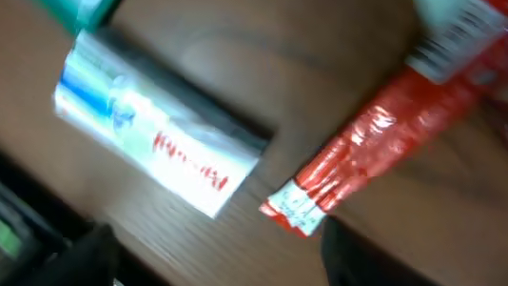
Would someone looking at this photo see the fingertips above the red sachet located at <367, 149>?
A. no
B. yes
A
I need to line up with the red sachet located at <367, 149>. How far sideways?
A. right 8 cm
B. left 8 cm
A
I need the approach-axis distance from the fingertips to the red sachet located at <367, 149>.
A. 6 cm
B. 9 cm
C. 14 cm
A
